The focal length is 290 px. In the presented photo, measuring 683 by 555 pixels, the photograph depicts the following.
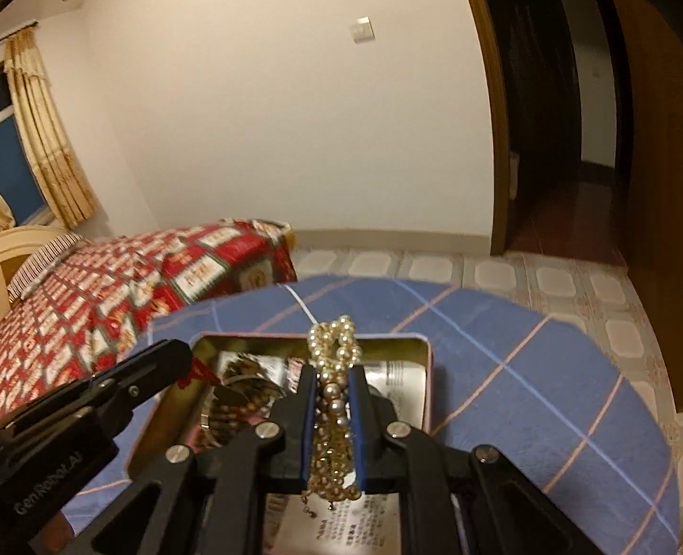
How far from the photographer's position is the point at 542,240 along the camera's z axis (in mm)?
1281

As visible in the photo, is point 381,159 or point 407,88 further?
point 381,159

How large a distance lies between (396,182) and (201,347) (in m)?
1.175

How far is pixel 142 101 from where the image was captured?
51.08 inches

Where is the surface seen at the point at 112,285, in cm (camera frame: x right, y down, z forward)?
(-51.2, 0.7, 50.7)

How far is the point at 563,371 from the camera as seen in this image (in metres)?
0.164

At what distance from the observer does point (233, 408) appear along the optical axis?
193 millimetres

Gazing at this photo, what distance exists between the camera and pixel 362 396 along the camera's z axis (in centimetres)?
9.4

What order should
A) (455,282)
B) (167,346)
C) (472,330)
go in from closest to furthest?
(167,346) < (472,330) < (455,282)

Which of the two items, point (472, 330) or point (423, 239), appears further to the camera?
point (423, 239)

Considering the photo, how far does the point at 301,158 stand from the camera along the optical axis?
1.317 m

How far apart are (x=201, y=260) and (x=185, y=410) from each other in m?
0.323

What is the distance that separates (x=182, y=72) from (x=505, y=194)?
1.739 meters

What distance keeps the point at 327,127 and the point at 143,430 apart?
4.203 ft

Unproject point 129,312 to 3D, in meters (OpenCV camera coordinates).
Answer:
(-0.326, 0.048, 0.363)

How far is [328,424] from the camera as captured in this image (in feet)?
0.348

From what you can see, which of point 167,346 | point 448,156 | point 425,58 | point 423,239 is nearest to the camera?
point 167,346

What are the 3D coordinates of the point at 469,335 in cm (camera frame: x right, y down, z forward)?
(10.5, 4.6, 22.0)

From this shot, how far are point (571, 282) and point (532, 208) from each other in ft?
2.522

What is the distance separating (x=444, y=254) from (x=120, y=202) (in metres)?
2.284

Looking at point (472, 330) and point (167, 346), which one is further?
point (472, 330)

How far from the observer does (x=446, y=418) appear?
6.90 inches

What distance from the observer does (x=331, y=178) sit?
1.336 meters
